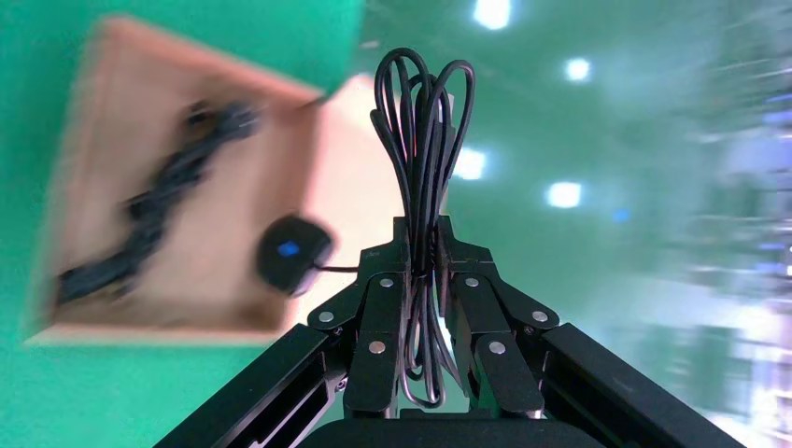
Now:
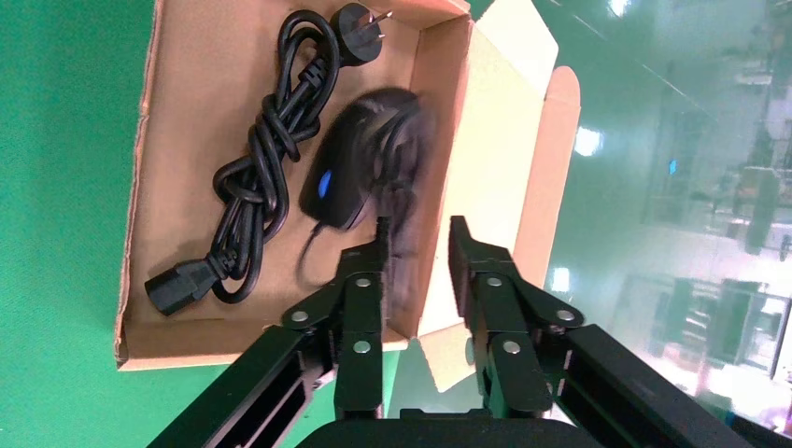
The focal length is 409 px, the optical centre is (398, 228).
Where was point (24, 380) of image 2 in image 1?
out of view
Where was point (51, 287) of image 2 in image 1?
out of view
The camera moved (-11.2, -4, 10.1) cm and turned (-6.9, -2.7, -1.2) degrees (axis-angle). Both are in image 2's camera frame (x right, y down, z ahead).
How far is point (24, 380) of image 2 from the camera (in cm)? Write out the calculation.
In image 1: out of view, so can't triangulate
Depth ≈ 19.8 cm
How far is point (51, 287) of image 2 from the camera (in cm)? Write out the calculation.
In image 1: out of view, so can't triangulate
Depth ≈ 19.9 cm
